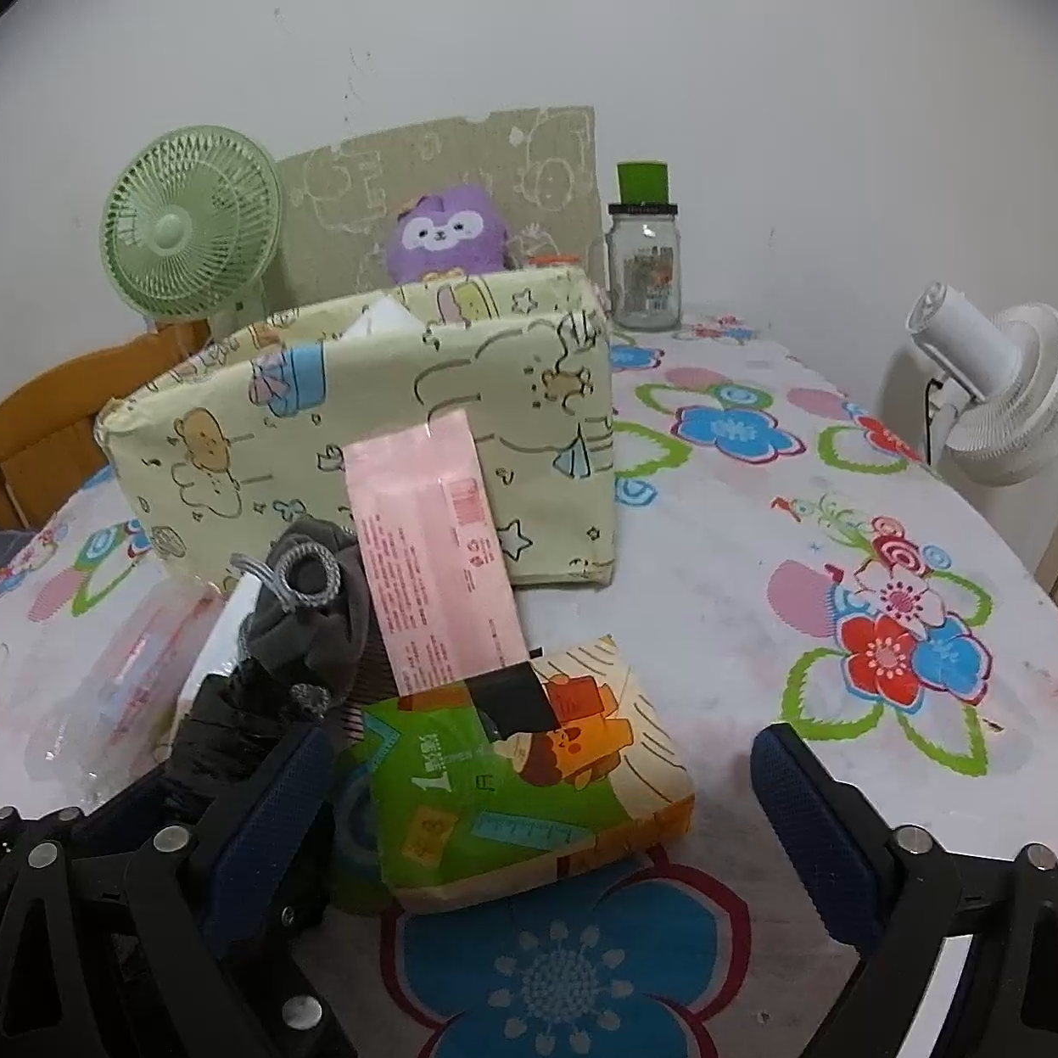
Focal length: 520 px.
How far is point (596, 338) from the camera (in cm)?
13.4
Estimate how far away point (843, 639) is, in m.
0.159
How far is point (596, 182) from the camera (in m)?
0.496
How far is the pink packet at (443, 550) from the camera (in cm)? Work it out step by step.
Physical size ≈ 3.8 cm
Edges: (367, 570), (497, 537)
Apparent size = √((497 - 367)² + (570 - 537)²) = 134 px
Depth = focal length · physical size / apparent size = 520 · 3.8 / 134 = 14.7 cm
